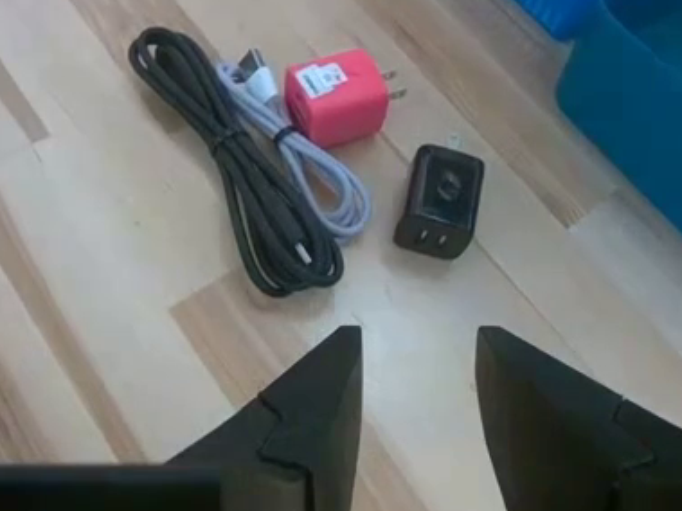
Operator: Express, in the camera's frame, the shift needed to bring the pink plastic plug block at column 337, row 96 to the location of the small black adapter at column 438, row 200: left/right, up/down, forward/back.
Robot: 0.043 m to the right, 0.047 m down, 0.012 m back
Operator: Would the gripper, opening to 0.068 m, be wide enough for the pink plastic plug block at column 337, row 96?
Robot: Yes
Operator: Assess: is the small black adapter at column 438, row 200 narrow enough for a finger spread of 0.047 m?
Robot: Yes
